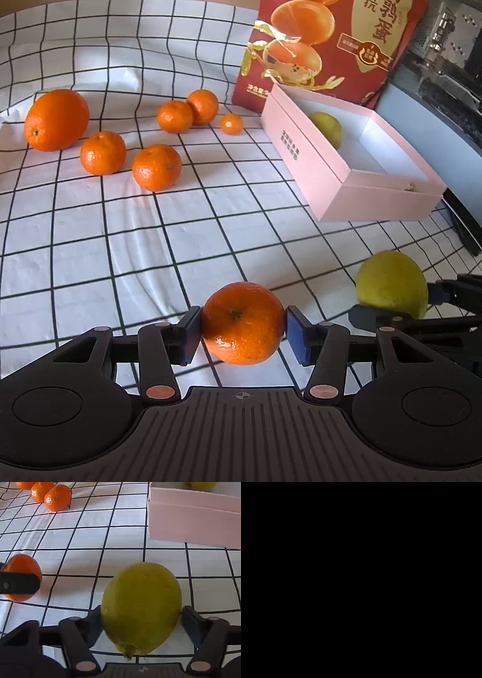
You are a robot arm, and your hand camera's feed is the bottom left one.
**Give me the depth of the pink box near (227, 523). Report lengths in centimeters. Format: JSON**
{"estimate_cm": 17.0}

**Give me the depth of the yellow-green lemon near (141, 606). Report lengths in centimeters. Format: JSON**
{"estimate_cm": 10.6}

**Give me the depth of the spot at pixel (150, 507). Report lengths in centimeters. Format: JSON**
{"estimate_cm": 18.3}

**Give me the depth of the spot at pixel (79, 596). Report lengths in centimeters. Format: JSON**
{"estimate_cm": 19.1}

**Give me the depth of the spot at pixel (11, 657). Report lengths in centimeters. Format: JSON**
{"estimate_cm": 6.0}

